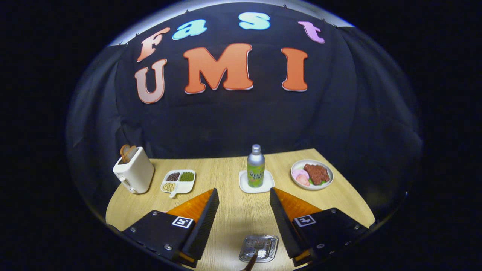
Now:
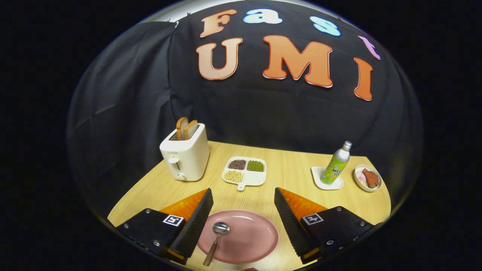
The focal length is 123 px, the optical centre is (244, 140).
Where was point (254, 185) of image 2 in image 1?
[183, 193]
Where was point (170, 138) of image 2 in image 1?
[119, 162]
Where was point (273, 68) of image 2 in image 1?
[193, 83]
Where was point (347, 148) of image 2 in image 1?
[255, 152]
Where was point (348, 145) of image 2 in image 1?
[256, 149]
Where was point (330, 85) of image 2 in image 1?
[251, 86]
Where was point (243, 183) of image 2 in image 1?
[174, 192]
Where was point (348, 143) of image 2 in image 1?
[255, 148]
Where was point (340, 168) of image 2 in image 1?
[257, 172]
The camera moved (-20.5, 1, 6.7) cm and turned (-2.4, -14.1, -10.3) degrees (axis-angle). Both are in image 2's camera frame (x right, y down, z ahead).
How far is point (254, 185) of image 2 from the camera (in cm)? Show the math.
In image 1: (183, 193)
Lens distortion: too large to triangulate
Depth ≈ 40.5 cm
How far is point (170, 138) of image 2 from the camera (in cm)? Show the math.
In image 1: (119, 162)
Lens distortion: too large to triangulate
Depth ≈ 36.9 cm
